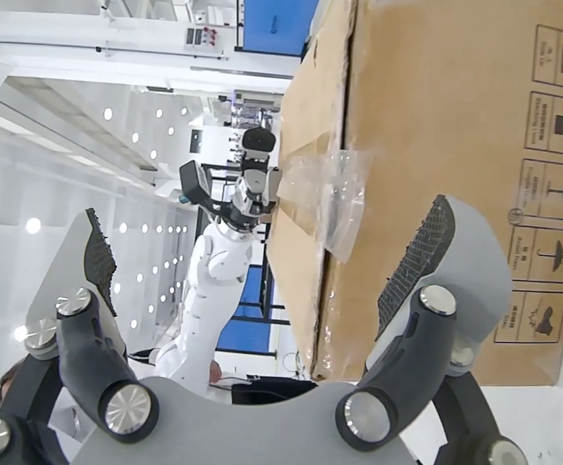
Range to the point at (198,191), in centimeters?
Approx. 47.0 centimeters.
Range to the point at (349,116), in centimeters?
Approx. 18.0 centimeters.
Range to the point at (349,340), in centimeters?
Approx. 19.8 centimeters.
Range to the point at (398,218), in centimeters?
Approx. 19.3 centimeters.
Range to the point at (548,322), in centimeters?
Approx. 21.0 centimeters.
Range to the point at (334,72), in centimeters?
Approx. 19.1 centimeters.
